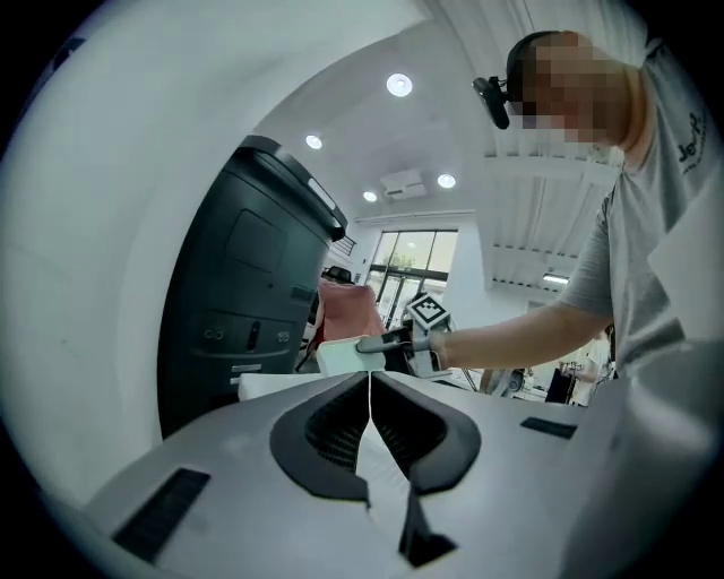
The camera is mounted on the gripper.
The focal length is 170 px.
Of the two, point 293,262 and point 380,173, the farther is point 380,173.
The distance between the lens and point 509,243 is 8.0 feet.
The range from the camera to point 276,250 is 1.4 feet.
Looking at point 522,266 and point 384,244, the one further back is point 384,244.
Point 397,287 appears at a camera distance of 20.5 feet.
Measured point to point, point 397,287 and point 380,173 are 13.8 feet apart.
